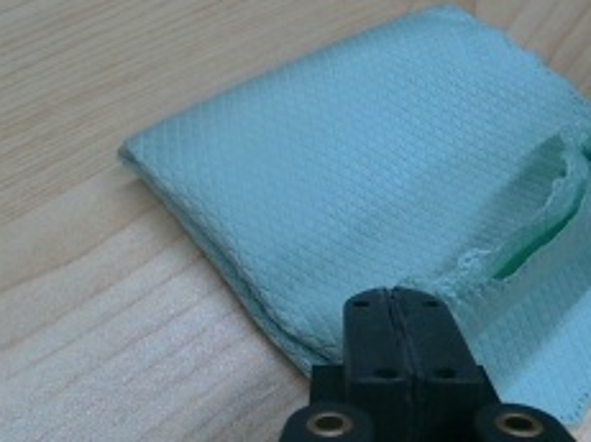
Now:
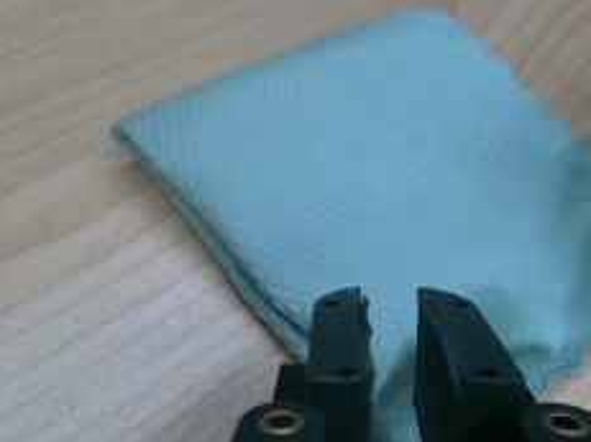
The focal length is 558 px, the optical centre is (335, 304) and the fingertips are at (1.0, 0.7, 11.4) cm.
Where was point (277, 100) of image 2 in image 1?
[286, 110]
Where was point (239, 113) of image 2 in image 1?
[251, 126]
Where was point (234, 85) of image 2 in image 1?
[240, 97]
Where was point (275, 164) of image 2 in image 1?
[289, 179]
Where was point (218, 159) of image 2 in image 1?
[230, 176]
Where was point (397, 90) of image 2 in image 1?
[418, 95]
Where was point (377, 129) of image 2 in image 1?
[391, 134]
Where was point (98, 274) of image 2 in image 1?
[107, 302]
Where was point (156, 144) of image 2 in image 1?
[161, 162]
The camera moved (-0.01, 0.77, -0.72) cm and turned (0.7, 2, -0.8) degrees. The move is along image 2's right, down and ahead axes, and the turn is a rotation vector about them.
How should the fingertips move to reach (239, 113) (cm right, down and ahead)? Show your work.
Same point in image 1: (251, 126)
Lens distortion: small
With the camera's turn undone = (251, 126) rotated by (-0.7, -2, 0.8) degrees = (234, 131)
Shift in y = 131 - 113 = 18 px
Pixels from centre = 131 - 304 = -173 px
Depth = (focal length * move down - pixels from centre * move ahead) / shift = (558 * 0.77 - (-173) * (-0.72)) / 18 = (429.66 - 124.56) / 18 = 305.1 / 18 = 17.0 cm
Right of the camera = (x - centre x) * depth / focal length = (239 - 335) * 17.0 / 558 = -2.9 cm
Down from the camera = (y - centre y) * depth / focal length = (113 - 304) * 17.0 / 558 = -5.8 cm
Offset = (right, down, depth) - fingertips = (-2.9, -5.8, 17.0) - (1.0, 0.7, 11.4) = (-3.9, -6.5, 5.6) cm
If I closed now, would that point be between the fingertips? no
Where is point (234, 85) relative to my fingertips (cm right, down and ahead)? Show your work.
Same point in image 1: (240, 97)
Lens distortion: small
With the camera's turn undone = (240, 97) rotated by (-0.7, -2, 0.8) degrees = (223, 102)
Shift in y = 102 - 85 = 17 px
Pixels from centre = 102 - 304 = -202 px
Depth = (focal length * move down - pixels from centre * move ahead) / shift = (558 * 0.77 - (-202) * (-0.72)) / 17 = (429.66 - 145.44) / 17 = 284.22 / 17 = 16.7 cm
Right of the camera = (x - centre x) * depth / focal length = (234 - 335) * 16.7 / 558 = -3.0 cm
Down from the camera = (y - centre y) * depth / focal length = (85 - 304) * 16.7 / 558 = -6.6 cm
Offset = (right, down, depth) - fingertips = (-3.0, -6.6, 16.7) - (1.0, 0.7, 11.4) = (-4.0, -7.3, 5.3) cm
If I closed now, would that point be between the fingertips? no
